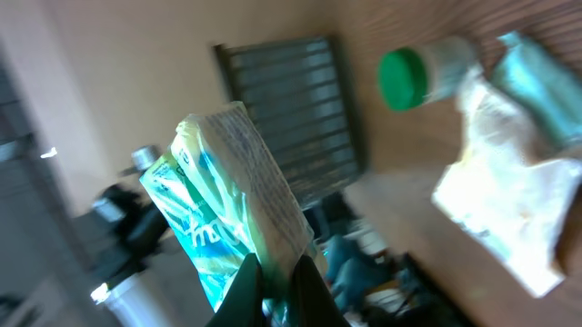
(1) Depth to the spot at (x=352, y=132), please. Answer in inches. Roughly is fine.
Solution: Approximately 27 in.
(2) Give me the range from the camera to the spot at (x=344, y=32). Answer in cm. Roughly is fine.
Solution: Approximately 62 cm.
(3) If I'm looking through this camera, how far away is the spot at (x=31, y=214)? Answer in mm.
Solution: Approximately 2390 mm.
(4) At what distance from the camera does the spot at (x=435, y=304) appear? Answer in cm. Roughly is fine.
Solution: Approximately 52 cm.
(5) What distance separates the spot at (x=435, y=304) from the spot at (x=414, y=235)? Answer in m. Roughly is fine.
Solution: Approximately 0.12 m.
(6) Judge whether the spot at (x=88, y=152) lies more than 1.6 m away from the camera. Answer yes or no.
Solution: No.
